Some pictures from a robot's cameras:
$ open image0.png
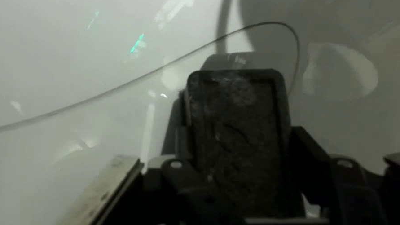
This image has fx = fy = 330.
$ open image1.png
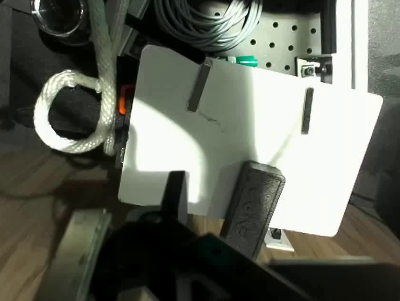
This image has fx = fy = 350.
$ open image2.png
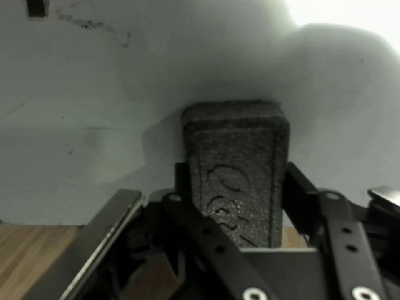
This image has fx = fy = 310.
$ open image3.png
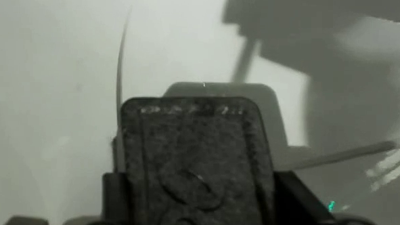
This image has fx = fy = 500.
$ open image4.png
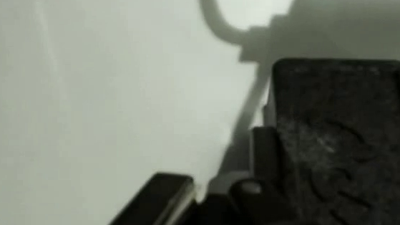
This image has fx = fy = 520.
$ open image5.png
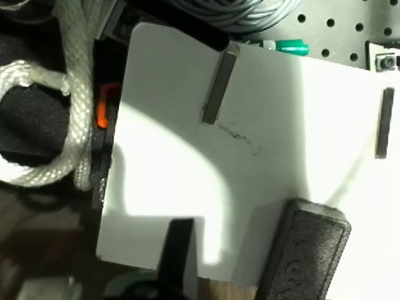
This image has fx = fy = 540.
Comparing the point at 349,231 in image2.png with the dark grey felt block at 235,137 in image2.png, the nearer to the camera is the point at 349,231 in image2.png.
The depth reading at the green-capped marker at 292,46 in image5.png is 44.8 cm.
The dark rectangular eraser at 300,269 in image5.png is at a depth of 42.8 cm.
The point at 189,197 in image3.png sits 15.9 cm from the camera.
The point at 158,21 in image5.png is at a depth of 43.0 cm.
